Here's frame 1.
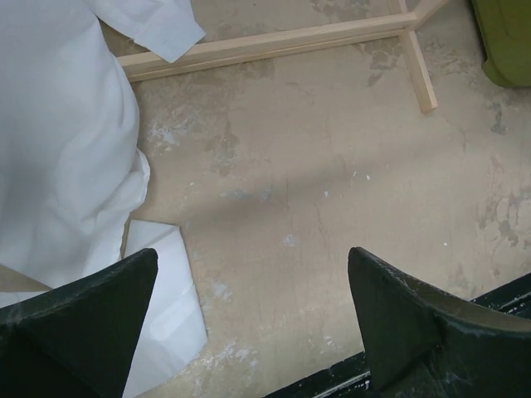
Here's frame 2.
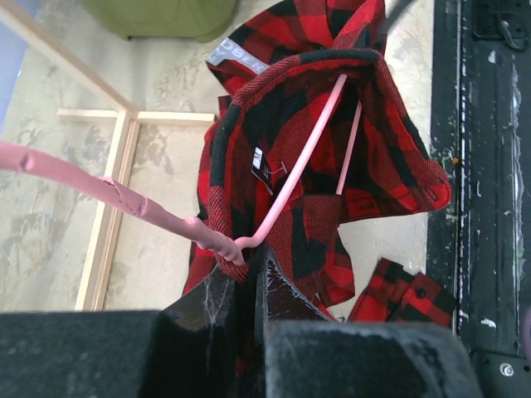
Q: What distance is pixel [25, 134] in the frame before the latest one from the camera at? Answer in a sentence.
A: Seen from the camera, pixel [25, 134] in the frame before the latest one lies at a depth of 32.9 cm.
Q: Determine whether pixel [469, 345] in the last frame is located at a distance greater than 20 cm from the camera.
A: yep
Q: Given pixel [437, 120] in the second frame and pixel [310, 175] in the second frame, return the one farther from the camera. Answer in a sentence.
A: Seen from the camera, of pixel [437, 120] in the second frame and pixel [310, 175] in the second frame the further one is pixel [437, 120] in the second frame.
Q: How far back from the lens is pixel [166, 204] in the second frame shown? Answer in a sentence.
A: The estimated depth of pixel [166, 204] in the second frame shown from the camera is 47.8 cm.
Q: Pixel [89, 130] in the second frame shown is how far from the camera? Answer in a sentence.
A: Pixel [89, 130] in the second frame shown appears at a camera distance of 52.7 cm.
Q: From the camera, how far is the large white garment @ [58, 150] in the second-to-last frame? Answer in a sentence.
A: The distance between the camera and the large white garment @ [58, 150] in the second-to-last frame comes out to 33.7 cm.
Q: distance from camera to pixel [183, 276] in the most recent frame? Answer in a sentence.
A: Pixel [183, 276] in the most recent frame is at a depth of 45.1 cm.
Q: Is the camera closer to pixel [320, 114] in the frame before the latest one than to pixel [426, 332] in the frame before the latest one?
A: nope
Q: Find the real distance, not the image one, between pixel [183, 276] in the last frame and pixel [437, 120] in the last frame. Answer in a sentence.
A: Pixel [437, 120] in the last frame lies at a distance from pixel [183, 276] in the last frame of about 41.3 cm.
